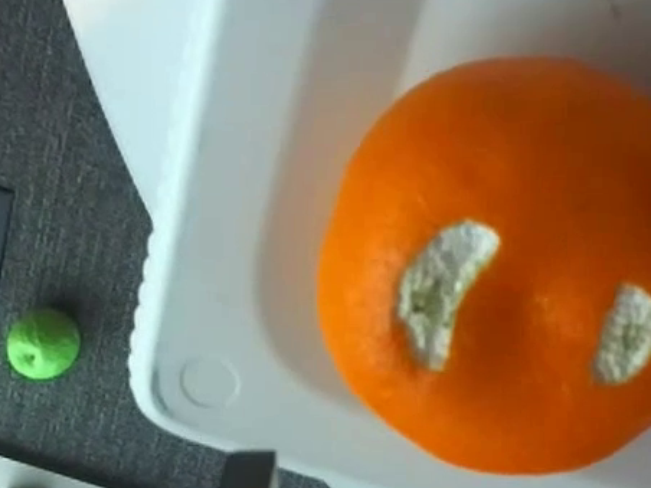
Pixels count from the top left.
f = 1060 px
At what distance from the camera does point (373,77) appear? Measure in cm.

21.6cm

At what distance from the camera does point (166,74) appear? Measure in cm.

37.8cm

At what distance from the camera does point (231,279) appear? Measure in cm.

22.9cm

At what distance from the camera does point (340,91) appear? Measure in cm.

21.6cm

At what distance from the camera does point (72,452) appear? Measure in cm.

132.5cm

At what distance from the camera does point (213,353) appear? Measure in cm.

23.5cm

